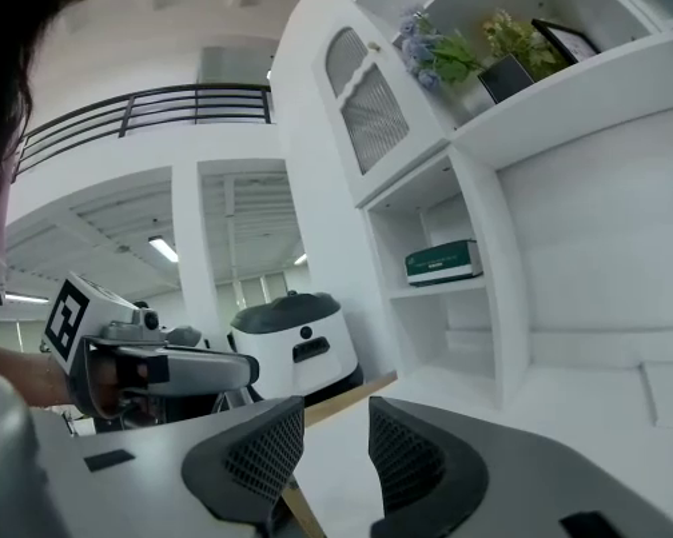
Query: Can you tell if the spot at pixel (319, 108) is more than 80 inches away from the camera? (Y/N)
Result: N
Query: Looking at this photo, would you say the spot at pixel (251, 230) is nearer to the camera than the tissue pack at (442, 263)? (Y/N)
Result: N
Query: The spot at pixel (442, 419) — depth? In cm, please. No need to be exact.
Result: Close to 7 centimetres.
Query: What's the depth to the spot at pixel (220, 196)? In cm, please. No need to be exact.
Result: About 239 centimetres.
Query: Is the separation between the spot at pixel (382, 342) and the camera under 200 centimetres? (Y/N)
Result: Y
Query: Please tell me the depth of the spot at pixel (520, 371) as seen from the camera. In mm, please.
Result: It's 308 millimetres away.
